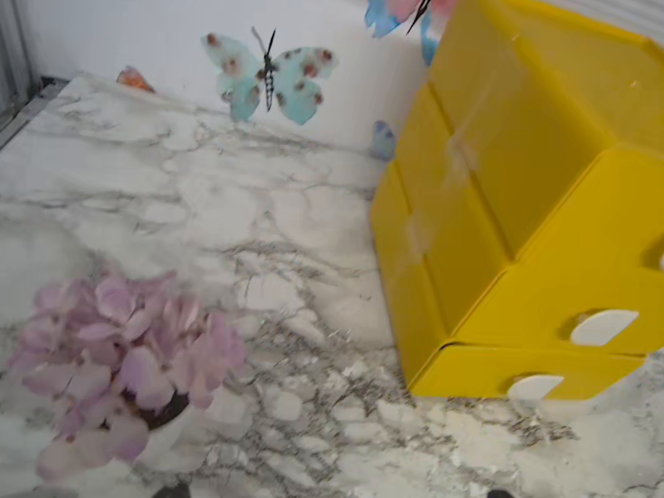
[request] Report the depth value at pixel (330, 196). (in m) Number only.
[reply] 0.467
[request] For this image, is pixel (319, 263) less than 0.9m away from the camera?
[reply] yes
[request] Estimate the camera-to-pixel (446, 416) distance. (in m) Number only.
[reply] 0.322
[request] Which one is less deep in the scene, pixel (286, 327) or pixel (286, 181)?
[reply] pixel (286, 327)
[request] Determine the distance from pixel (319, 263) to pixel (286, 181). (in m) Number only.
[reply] 0.114
